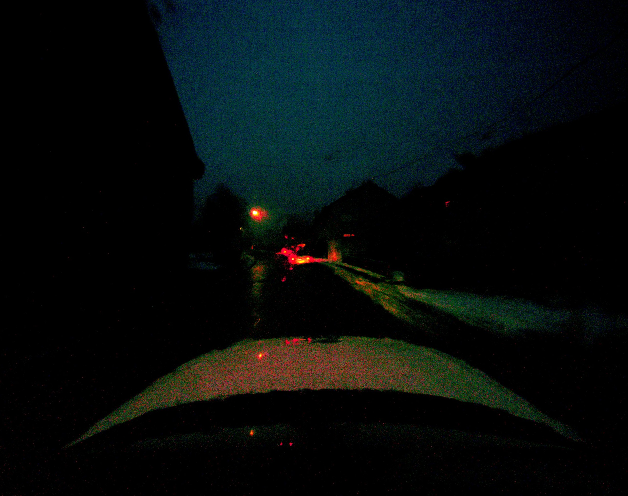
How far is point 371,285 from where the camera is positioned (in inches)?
337

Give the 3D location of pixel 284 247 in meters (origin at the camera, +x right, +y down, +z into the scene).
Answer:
(-4.68, 0.11, 32.21)

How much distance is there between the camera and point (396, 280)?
1040 centimetres

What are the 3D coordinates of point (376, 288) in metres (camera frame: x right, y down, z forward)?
(2.01, 1.45, 8.21)

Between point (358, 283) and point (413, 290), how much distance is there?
2.32 meters

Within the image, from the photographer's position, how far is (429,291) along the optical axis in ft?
25.4

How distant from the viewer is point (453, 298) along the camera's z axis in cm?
683

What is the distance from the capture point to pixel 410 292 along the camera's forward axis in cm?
734

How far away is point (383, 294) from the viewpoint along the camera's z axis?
7019 mm

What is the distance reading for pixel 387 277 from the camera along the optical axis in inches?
419

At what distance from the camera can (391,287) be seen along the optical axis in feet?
27.6

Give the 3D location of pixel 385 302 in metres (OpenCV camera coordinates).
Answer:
(1.80, 1.48, 6.31)

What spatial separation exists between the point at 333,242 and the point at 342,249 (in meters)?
3.14

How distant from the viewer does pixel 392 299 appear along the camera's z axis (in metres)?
6.47
